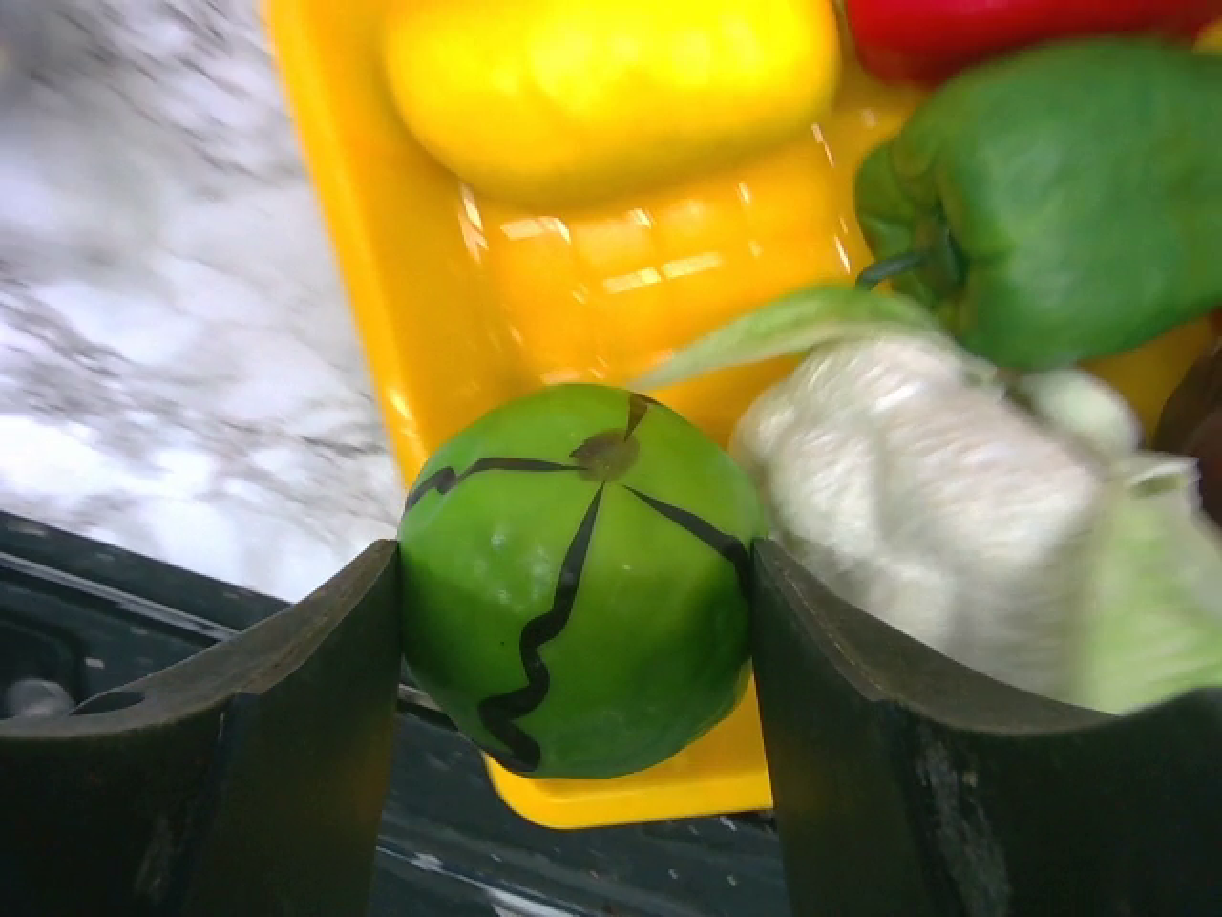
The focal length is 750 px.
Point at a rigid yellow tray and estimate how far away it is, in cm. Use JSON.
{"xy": [485, 300], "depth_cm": 24.2}
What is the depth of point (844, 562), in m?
0.141
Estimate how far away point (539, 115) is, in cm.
18.5
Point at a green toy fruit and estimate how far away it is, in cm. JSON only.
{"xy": [579, 530], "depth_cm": 12.2}
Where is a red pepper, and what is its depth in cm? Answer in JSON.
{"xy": [909, 39], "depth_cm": 16.9}
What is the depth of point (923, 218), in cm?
17.2
